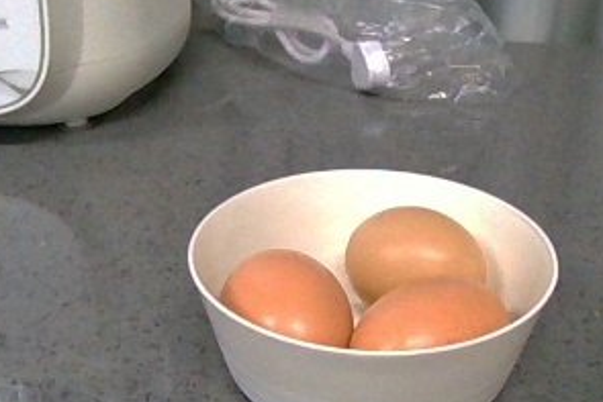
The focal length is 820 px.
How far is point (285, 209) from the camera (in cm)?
30.8
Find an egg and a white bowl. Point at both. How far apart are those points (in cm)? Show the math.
Egg: pixel (281, 290), depth ≈ 25.5 cm
White bowl: pixel (340, 394), depth ≈ 23.3 cm
Gap in the image plane ≈ 3.5 cm
Depth gap = 25.5 − 23.3 = 2.2 cm
Distance = √(gap in the image plane² + depth gap²) = √(3.5² + 2.2²) = 4.1 cm
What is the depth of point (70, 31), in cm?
42.6
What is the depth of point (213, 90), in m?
0.559
